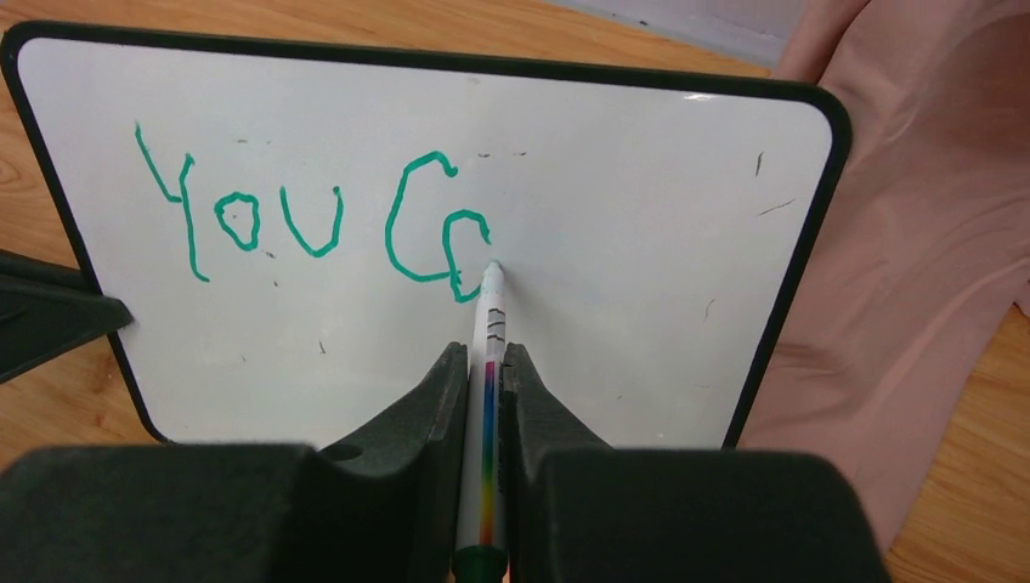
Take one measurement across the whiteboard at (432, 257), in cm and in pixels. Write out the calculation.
Physical size ≈ 29.9 cm
Endpoints: (66, 228), (794, 286)
Apparent size = √((794 - 66)² + (286 - 228)²) = 730 px
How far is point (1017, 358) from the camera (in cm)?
32.3
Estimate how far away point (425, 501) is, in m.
0.07
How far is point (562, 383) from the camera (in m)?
0.21
